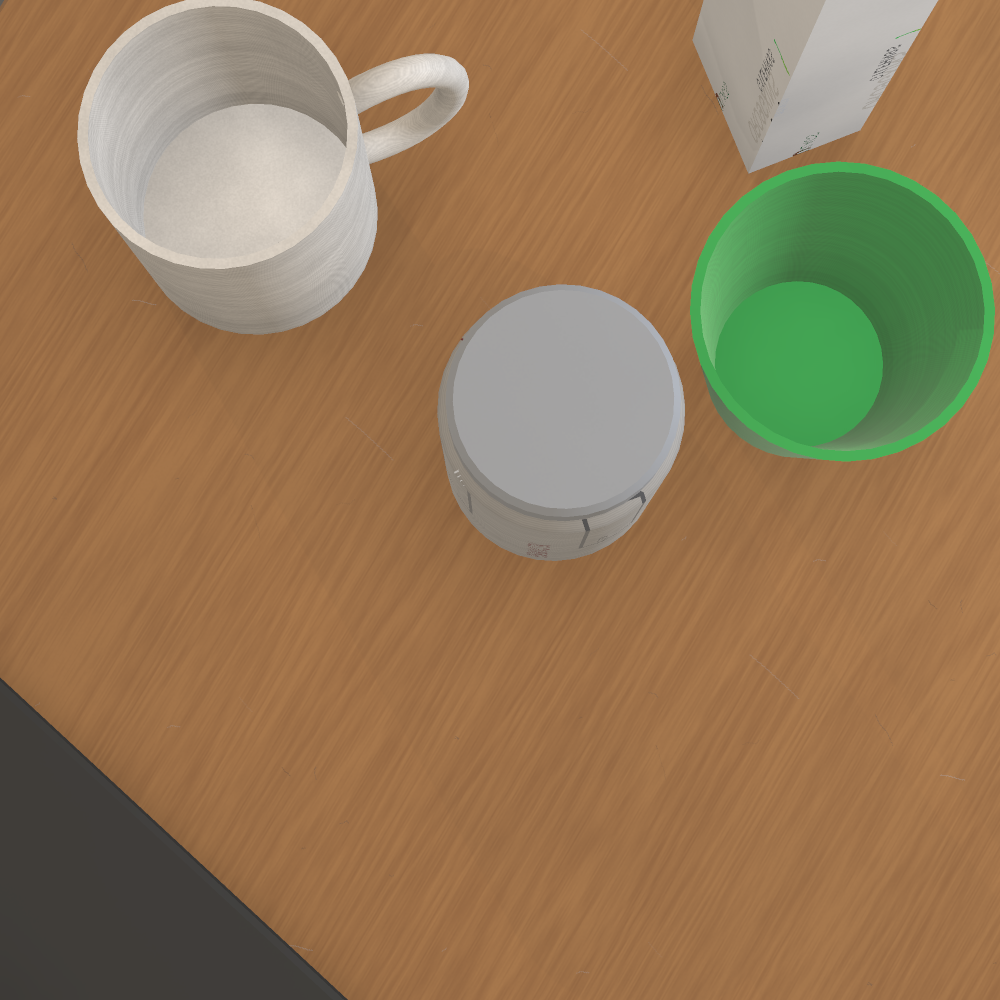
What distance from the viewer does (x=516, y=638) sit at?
0.659 m

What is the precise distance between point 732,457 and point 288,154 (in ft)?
0.581

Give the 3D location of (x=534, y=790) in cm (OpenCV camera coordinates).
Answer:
(1.1, 9.3, 65.4)

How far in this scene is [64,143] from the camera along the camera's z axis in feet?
2.223

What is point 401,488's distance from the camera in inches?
26.16

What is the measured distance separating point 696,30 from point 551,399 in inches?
7.14

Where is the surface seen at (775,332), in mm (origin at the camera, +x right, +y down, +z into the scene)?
(90, -55, 666)

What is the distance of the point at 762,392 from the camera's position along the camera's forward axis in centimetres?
66.4

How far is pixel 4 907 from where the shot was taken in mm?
639

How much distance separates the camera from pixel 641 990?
64.6 centimetres

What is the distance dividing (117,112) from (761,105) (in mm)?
195

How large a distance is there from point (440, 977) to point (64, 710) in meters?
0.148

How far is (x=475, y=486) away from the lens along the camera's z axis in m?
0.565

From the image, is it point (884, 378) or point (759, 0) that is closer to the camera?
point (759, 0)

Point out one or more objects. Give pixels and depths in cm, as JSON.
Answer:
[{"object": "mug", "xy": [247, 157], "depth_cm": 67.3}]

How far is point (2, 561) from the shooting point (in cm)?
66.2

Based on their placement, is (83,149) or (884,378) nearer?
(83,149)

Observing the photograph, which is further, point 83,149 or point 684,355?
point 684,355
